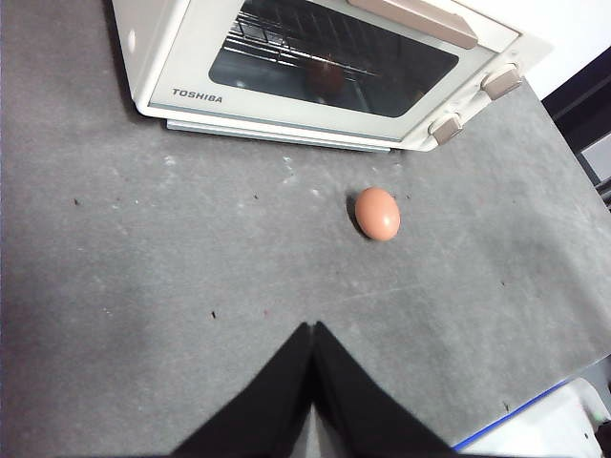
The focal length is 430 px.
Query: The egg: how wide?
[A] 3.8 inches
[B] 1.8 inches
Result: B
